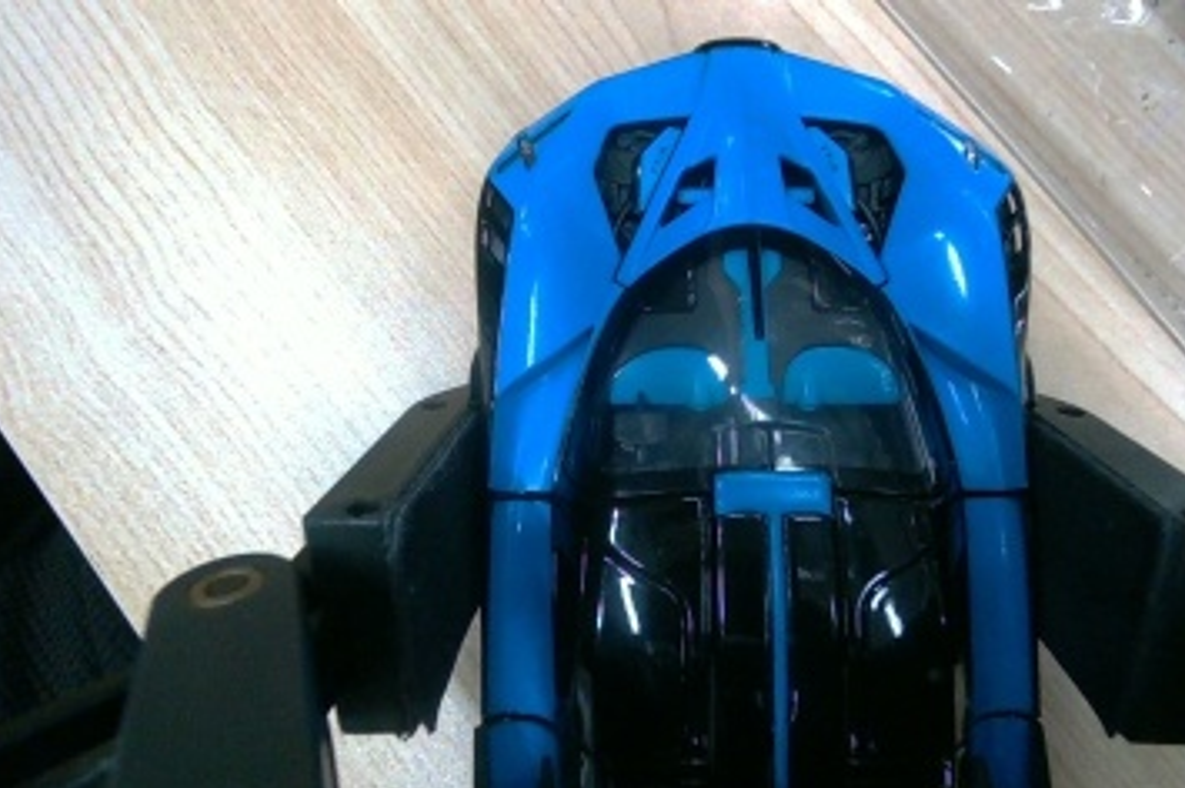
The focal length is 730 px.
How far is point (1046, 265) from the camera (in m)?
0.112
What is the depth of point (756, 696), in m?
0.063
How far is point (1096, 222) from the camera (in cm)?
11.3
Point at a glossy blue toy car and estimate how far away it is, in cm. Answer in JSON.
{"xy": [752, 275], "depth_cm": 7.4}
